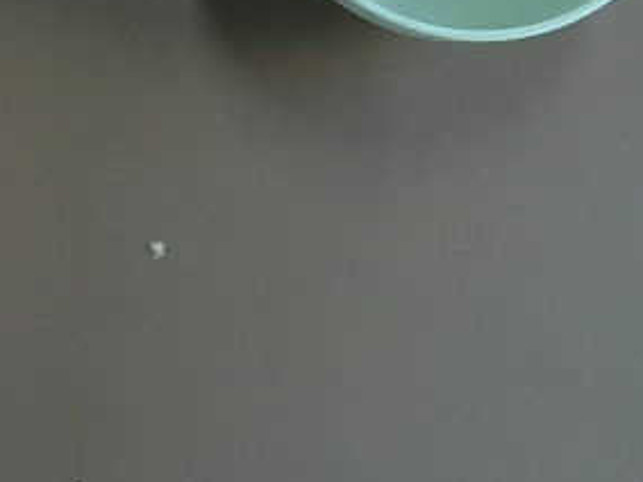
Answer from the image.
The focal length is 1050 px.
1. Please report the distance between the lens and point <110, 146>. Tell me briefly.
Its depth is about 34.7cm.
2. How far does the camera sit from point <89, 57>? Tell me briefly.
Estimated at 34.6cm.
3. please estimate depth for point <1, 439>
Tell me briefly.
Roughly 33.9cm.
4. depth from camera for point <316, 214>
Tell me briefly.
35.8cm or so.
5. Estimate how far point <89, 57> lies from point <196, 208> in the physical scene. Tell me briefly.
Straight line: 6.3cm.
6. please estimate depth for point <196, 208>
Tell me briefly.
Point <196, 208> sits about 35.1cm away.
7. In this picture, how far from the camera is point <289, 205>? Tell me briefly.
Approximately 35.7cm.
